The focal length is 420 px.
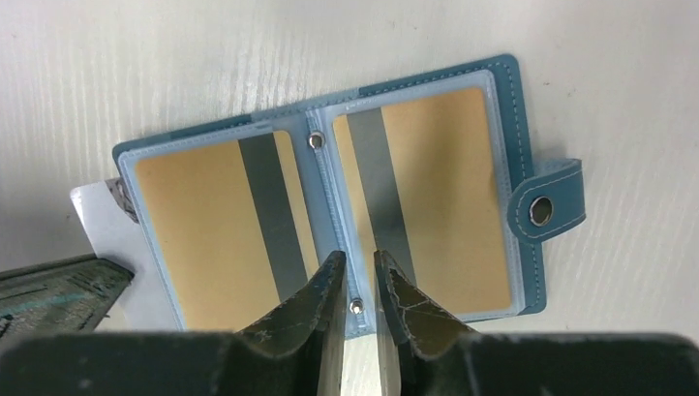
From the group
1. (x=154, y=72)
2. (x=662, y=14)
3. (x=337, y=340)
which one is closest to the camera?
(x=337, y=340)

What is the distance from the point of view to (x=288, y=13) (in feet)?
0.514

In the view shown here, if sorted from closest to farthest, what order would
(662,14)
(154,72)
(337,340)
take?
(337,340), (662,14), (154,72)

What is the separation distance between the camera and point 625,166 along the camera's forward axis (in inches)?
6.05

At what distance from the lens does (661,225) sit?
0.515 feet

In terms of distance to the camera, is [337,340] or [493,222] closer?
[337,340]

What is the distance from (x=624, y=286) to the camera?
0.540ft

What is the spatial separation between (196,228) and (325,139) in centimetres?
5.9

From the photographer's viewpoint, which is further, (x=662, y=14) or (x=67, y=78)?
(x=67, y=78)

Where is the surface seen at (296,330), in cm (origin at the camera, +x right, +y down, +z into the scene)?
(-1.0, 2.5, 7.9)

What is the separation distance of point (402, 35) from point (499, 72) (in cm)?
3.8

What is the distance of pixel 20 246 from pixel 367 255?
16.3 centimetres

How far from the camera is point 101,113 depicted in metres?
0.176

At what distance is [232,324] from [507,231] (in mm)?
115

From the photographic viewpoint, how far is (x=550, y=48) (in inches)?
5.81

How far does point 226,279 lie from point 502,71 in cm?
13.0

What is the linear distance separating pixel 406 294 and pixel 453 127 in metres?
0.075

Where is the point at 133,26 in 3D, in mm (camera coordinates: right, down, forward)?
(-83, -66, 165)

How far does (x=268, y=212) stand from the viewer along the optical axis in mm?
158

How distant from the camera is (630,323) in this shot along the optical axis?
16.8cm

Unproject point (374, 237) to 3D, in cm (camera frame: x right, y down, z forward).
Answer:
(1.0, 1.6, 16.3)

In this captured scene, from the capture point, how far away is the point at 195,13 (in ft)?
0.528

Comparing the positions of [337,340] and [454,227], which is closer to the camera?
[337,340]
